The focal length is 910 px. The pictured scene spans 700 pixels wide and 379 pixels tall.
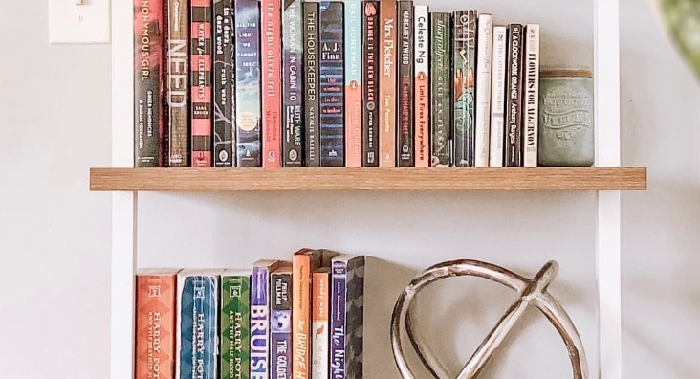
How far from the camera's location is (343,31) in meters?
1.04

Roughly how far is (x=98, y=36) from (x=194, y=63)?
219 mm

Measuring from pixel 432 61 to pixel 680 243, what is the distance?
0.42 metres

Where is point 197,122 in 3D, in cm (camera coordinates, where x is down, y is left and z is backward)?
(-8, 17, -105)

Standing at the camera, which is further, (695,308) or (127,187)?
(695,308)

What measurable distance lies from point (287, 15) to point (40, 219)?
1.48 feet

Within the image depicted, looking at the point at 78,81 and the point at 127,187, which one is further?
the point at 78,81

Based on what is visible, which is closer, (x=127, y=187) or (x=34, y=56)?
(x=127, y=187)

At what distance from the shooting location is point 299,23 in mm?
1034

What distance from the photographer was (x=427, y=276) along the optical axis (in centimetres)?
107

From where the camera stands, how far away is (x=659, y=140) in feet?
3.87

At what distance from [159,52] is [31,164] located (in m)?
0.30

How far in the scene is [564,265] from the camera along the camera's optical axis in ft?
3.86

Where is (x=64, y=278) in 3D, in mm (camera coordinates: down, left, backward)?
(116, 374, -1220)

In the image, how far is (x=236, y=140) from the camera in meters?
1.04

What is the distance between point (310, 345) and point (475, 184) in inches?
10.8

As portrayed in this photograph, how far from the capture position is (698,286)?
1177mm

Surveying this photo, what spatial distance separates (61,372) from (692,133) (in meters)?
0.88

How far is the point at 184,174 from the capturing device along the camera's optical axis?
975 mm

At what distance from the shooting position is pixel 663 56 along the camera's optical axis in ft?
3.86

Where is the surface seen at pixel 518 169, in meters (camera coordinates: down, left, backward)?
(-0.02, -0.18, -0.97)
